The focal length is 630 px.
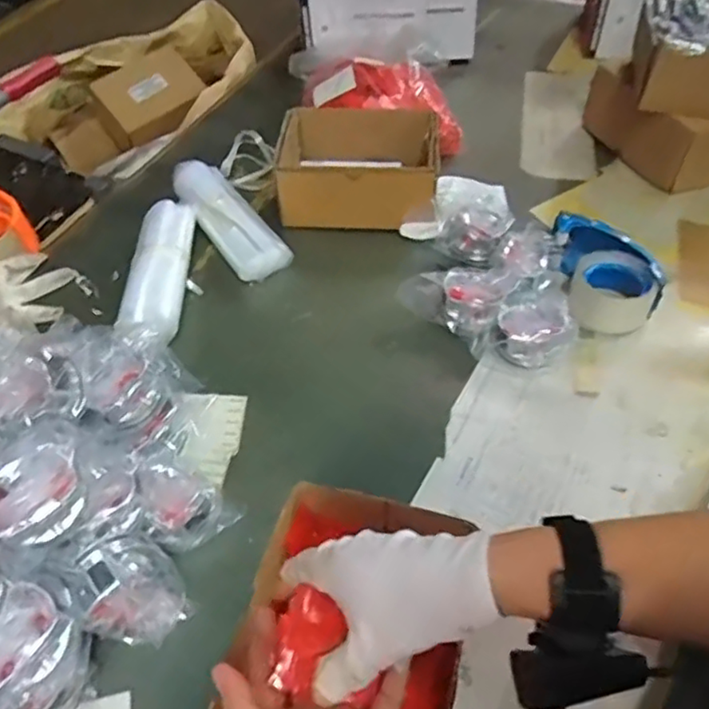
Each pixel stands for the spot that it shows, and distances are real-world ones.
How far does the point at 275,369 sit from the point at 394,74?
0.481 metres

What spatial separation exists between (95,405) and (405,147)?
21.11 inches

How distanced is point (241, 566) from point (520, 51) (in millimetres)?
995

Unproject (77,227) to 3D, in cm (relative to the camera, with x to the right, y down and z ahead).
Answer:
(-35.6, -16.3, 81.4)

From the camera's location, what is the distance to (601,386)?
65.3 cm

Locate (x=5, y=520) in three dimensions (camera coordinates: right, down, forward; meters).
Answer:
(-0.253, 0.120, 0.458)

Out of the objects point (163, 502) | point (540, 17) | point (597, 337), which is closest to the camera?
point (163, 502)

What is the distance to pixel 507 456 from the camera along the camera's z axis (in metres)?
0.615

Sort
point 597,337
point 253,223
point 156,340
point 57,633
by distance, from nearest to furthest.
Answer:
point 57,633 → point 156,340 → point 597,337 → point 253,223

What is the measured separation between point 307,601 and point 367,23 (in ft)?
3.095

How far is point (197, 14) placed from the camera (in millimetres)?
1455

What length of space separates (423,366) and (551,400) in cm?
13.7

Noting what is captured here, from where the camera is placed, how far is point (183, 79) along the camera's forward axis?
1321 mm

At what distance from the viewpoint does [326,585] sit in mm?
381

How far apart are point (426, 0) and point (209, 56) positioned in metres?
0.742

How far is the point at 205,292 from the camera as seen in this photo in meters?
0.762

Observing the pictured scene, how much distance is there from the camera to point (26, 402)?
1.756 ft

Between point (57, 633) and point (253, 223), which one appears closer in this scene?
point (57, 633)

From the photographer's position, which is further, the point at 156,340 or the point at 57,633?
the point at 156,340

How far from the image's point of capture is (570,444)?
2.033ft

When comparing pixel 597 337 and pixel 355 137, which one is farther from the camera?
pixel 355 137

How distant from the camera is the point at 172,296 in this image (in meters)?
0.709

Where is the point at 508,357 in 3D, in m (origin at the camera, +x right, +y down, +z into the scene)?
(0.165, 0.003, 0.678)
